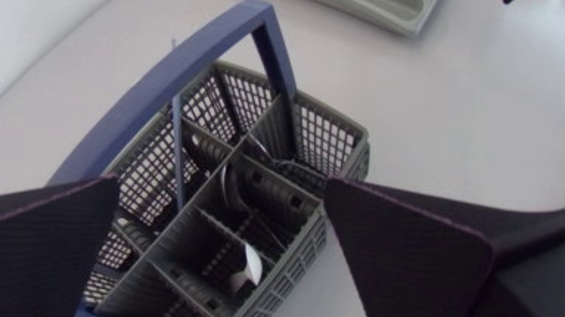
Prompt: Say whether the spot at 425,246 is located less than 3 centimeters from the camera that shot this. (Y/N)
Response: N

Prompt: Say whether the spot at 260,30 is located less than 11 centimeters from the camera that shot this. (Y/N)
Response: N

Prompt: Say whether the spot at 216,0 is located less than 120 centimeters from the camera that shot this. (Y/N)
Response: Y

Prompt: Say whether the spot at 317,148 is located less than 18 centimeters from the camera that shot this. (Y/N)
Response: N

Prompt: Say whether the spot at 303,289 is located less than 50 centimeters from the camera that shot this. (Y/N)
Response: Y

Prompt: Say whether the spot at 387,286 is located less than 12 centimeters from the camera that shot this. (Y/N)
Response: Y

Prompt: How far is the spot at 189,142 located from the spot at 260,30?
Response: 13.7 centimeters

